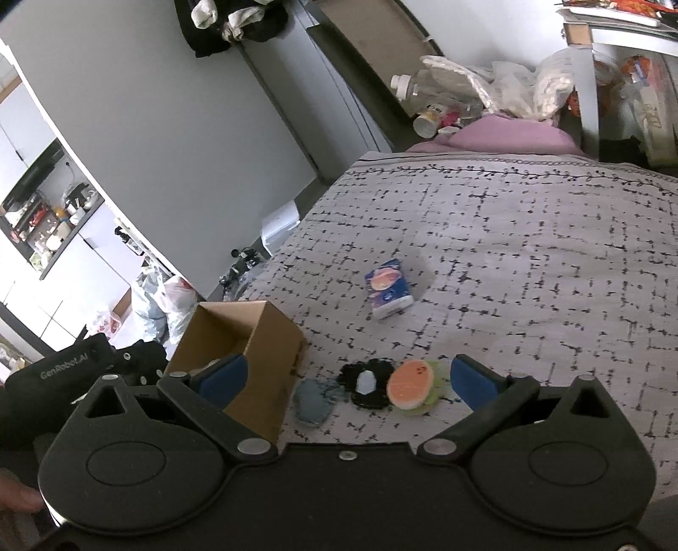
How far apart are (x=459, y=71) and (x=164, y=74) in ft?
3.894

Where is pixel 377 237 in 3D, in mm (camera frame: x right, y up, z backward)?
(45, 62, -478)

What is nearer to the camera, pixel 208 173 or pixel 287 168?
pixel 208 173

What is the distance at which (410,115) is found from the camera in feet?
2.265

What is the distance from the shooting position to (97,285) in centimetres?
186.2

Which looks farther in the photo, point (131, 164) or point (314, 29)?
point (131, 164)

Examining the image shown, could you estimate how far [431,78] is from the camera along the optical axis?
605 mm

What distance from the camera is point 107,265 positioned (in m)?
1.900

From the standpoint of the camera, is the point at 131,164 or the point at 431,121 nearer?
the point at 431,121

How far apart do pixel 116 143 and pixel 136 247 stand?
1.927 ft

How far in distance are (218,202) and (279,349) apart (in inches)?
46.59

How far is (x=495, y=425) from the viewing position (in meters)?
0.061

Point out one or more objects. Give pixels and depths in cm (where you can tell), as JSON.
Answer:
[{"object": "white cupboards", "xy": [26, 305]}, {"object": "patterned bedcover", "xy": [529, 263], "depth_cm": 32.1}]

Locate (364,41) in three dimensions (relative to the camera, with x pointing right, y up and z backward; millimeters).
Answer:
(40, 582, -617)

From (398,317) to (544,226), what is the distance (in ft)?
0.718

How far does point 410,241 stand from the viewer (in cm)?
44.3

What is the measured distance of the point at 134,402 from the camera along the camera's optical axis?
0.062 meters

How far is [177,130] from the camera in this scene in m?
1.105
